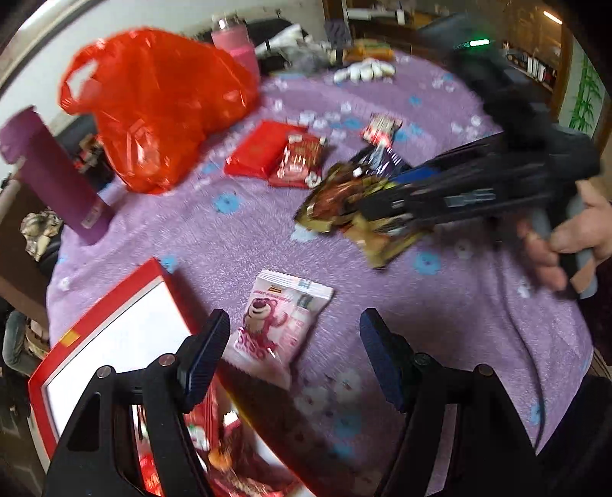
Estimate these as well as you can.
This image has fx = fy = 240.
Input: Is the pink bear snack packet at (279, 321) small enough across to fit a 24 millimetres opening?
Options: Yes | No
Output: No
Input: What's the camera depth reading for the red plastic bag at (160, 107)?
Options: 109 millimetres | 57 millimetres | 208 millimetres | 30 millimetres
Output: 208 millimetres
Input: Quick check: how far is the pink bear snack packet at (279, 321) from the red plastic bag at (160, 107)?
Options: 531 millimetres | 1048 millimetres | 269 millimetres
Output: 269 millimetres
